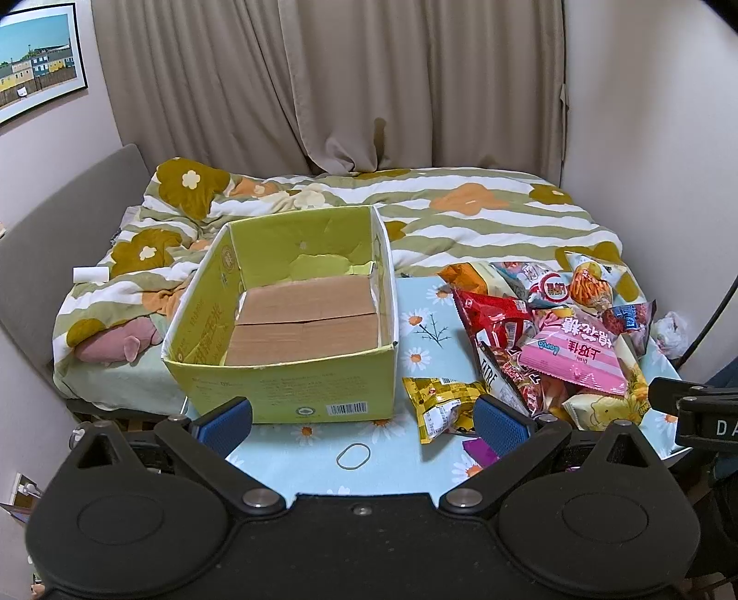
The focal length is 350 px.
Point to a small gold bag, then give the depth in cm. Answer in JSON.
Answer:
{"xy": [438, 402], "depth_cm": 34.8}

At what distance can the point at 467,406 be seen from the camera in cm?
34.9

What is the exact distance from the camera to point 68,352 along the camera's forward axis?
0.709 meters

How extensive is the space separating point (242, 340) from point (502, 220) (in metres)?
0.912

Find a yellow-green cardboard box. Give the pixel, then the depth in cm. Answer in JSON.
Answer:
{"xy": [295, 397], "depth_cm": 34.1}

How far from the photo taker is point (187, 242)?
111.6 cm

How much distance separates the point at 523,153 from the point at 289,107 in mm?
1106

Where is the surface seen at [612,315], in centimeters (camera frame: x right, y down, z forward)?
(33.8, -0.7, 37.9)

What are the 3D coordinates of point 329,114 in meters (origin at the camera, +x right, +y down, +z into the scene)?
(-0.146, -0.887, 1.291)

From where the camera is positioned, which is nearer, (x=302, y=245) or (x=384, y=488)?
(x=384, y=488)

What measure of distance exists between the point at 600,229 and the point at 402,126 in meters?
0.928

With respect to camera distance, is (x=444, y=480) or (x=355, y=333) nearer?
(x=444, y=480)

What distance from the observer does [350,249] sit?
566 mm

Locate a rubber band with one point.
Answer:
(353, 455)

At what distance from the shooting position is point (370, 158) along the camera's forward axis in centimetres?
143.3

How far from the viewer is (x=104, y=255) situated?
1078 millimetres

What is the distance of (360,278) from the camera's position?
574 millimetres

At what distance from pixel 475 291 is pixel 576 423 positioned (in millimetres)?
237

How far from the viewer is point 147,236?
105.4cm

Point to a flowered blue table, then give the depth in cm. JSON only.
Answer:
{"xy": [429, 333], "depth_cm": 48.6}

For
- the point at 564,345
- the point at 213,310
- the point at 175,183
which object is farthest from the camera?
the point at 175,183

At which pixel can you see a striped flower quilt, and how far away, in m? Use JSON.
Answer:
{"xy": [461, 208], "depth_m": 1.104}
